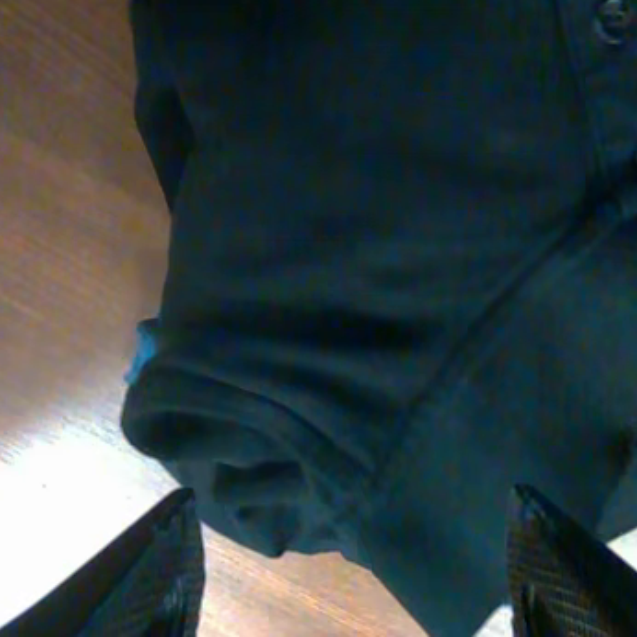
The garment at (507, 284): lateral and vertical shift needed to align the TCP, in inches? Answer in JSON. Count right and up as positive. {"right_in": 1.7, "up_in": 0.1}
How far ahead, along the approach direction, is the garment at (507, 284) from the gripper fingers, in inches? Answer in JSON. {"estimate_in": 3.3}
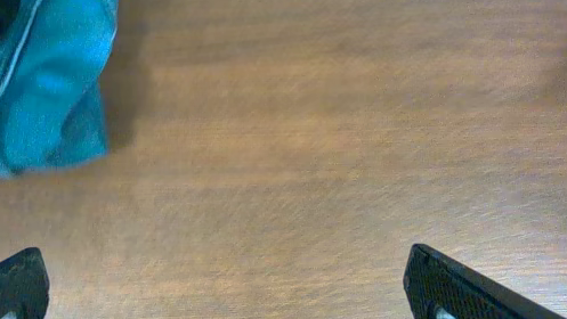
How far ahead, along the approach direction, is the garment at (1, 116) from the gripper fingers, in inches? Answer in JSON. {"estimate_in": 5.3}
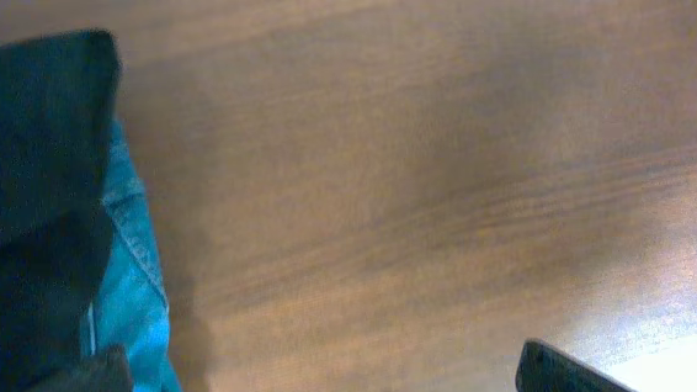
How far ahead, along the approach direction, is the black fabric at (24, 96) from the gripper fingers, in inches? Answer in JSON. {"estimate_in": 10.3}
